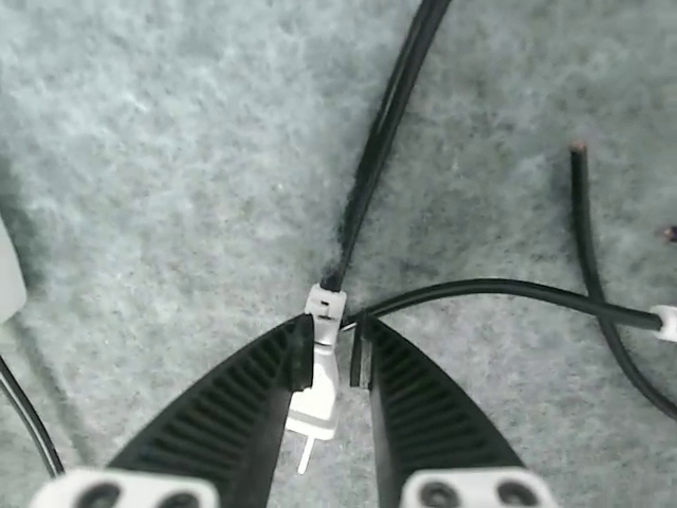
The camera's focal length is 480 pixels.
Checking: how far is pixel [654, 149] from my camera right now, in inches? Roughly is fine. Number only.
5

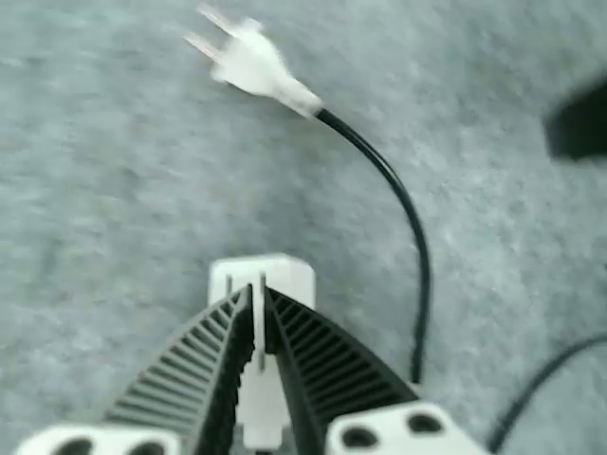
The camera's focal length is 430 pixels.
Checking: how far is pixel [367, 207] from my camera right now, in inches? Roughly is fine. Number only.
6

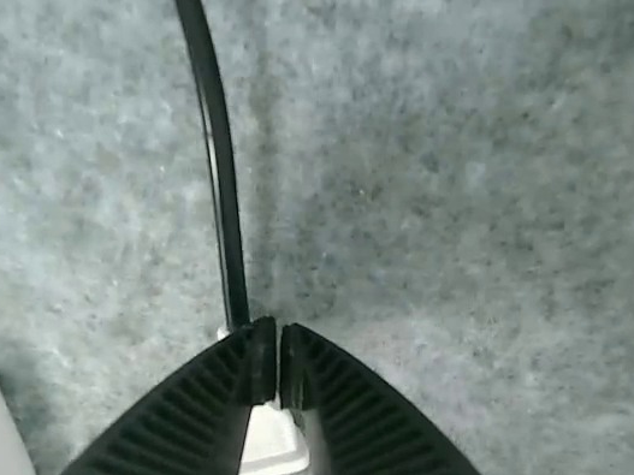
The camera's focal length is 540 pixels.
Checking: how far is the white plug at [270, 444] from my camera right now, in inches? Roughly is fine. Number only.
6

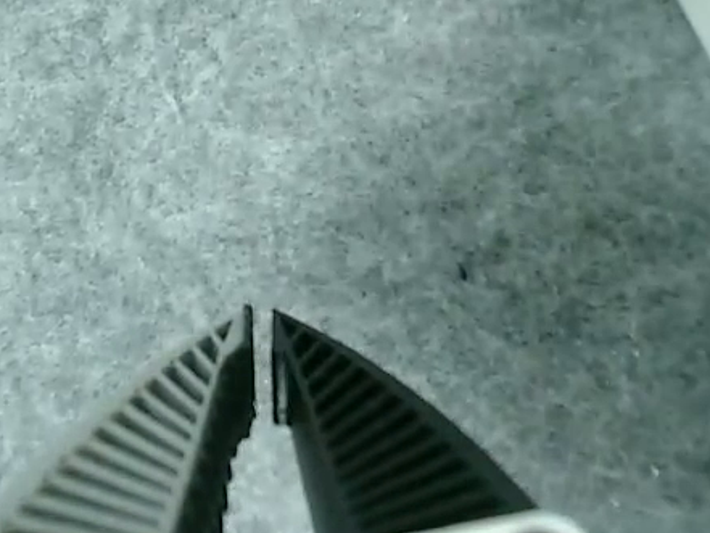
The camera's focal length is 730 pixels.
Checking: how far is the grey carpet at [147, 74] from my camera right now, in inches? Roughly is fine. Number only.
5

